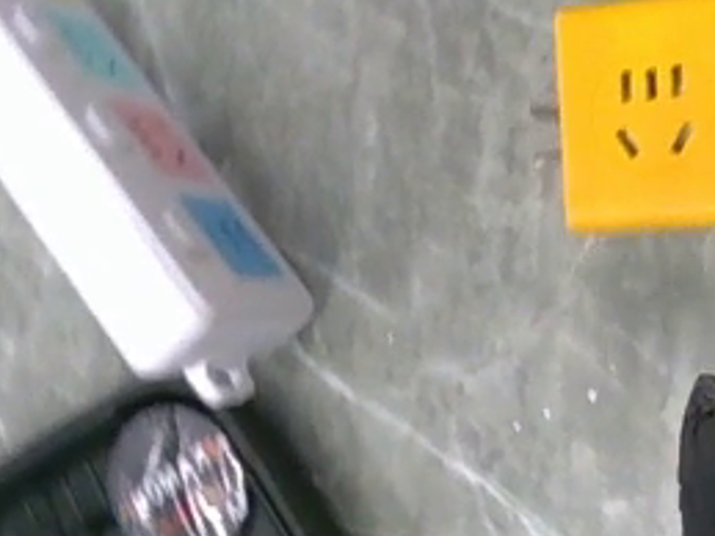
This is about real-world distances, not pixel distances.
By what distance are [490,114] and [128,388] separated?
14.8cm

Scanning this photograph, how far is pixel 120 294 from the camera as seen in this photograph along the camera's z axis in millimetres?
340

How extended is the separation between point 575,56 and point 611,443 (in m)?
0.12

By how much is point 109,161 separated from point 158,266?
37mm

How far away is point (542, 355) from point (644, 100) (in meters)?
0.10

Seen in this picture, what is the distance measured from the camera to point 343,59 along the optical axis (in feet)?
1.30

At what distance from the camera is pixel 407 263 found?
1.274ft

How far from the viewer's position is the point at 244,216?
15.84 inches

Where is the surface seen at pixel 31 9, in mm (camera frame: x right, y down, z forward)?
(-105, -83, 385)

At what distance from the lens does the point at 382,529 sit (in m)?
0.39

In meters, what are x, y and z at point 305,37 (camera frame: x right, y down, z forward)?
(-0.017, -0.078, 0.401)

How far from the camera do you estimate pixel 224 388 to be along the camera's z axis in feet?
1.21

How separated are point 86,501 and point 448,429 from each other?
14.1 centimetres

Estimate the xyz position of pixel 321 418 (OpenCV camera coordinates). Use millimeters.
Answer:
(-12, 51, 402)

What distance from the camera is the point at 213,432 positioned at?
0.39 m

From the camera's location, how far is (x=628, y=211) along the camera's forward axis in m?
0.30

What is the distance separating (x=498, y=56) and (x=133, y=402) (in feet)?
0.54

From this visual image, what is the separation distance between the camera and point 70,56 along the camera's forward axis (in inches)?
15.08
